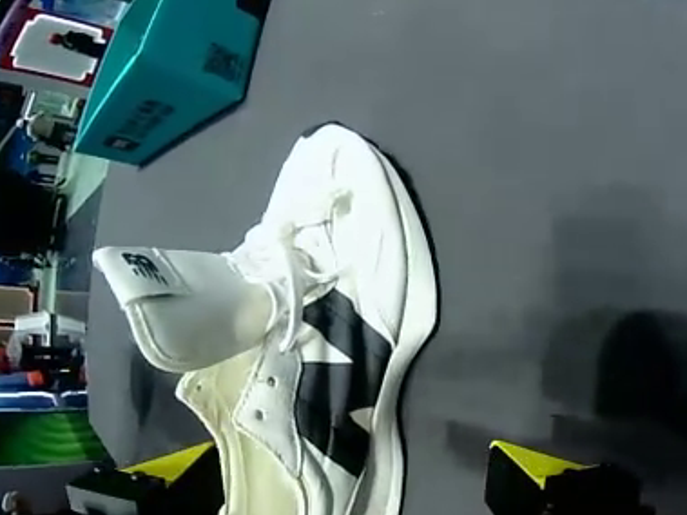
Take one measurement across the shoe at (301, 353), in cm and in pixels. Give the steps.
Physical span ≈ 15.4 cm
Edge pixels: (180, 398), (436, 305)
Apparent span = √((436 − 180)² + (398 − 305)²) = 272 px
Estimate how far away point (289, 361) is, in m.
0.181
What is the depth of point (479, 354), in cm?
20.9
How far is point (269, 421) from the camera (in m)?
0.167
